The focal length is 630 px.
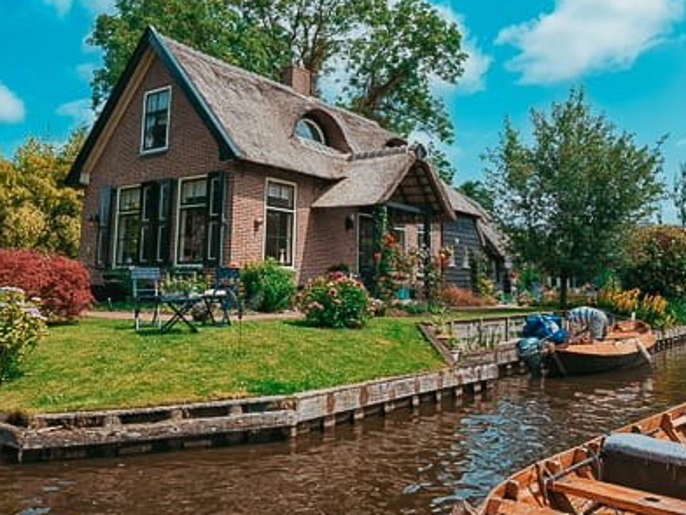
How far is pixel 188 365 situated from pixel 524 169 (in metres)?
15.0

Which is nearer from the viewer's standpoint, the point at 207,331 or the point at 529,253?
the point at 207,331

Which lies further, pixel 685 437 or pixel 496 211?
pixel 496 211

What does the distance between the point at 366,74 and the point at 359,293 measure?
2419 centimetres

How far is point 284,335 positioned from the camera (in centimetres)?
1184

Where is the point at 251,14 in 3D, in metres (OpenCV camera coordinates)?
(-5.04, -13.52, 34.31)

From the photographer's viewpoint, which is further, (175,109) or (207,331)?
(175,109)

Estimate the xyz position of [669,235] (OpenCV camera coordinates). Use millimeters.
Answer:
(12728, -874, 23462)

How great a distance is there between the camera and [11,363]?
966cm

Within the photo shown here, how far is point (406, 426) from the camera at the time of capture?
397 inches

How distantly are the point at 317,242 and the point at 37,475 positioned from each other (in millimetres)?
11386

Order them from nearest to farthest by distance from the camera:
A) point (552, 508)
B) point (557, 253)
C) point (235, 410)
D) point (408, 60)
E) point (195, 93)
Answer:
point (552, 508)
point (235, 410)
point (195, 93)
point (557, 253)
point (408, 60)

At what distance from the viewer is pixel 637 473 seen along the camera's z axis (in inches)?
230

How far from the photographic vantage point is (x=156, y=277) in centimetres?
1270

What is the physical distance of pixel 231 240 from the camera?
16142 millimetres

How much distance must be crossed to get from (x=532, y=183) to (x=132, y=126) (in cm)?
1329

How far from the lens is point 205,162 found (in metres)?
17.0

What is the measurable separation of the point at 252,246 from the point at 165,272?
96.1 inches

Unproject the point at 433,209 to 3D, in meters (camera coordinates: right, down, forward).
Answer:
(2.93, -1.58, 19.88)

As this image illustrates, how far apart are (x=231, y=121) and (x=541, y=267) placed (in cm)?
1186

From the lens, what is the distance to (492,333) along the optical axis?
598 inches

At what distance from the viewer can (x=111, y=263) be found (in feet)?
62.9

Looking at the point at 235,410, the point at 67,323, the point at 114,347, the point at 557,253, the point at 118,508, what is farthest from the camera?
the point at 557,253
